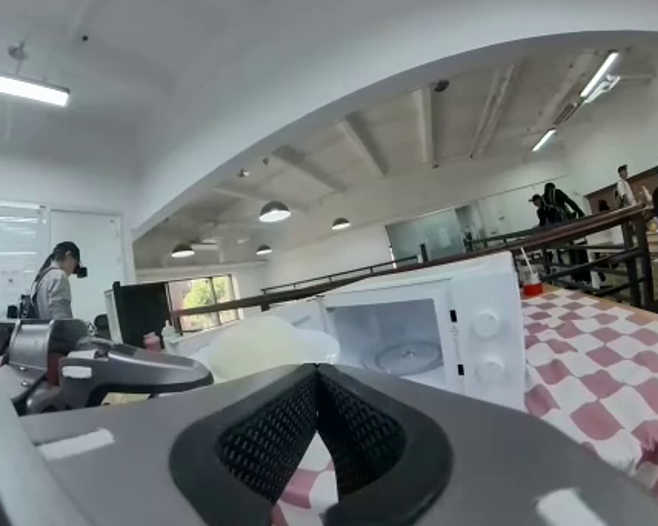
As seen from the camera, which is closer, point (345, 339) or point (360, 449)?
point (360, 449)

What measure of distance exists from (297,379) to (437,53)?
1878 millimetres

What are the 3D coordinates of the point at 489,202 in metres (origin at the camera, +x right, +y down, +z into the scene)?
(3.746, -1.351, 4.706)

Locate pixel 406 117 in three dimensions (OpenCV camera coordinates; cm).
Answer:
(146.5, -266.5, 373.1)

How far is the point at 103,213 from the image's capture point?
2206 mm

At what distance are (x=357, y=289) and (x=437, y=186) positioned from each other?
5.523m

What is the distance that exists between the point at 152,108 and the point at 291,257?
4.230m

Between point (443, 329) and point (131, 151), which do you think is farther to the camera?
point (131, 151)

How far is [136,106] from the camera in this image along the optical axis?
6.798 feet

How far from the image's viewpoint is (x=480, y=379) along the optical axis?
0.324 m

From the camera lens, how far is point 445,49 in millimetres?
1081

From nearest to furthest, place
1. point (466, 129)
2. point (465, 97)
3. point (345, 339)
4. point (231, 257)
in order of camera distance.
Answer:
point (345, 339) → point (465, 97) → point (466, 129) → point (231, 257)

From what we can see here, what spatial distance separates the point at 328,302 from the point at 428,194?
213.64 inches

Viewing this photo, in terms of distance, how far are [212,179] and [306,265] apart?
382.2 cm

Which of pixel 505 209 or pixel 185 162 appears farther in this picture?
pixel 505 209

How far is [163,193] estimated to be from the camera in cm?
225.0

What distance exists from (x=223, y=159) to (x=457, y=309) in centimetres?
209.6

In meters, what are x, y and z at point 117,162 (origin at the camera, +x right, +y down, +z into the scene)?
(-2.960, -1.362, 2.363)

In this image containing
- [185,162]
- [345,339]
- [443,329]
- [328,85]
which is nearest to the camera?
[443,329]

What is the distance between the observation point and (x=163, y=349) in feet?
3.817

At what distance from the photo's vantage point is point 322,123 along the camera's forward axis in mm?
1588

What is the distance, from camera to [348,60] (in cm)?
133.4

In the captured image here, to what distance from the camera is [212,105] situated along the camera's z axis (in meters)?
1.883
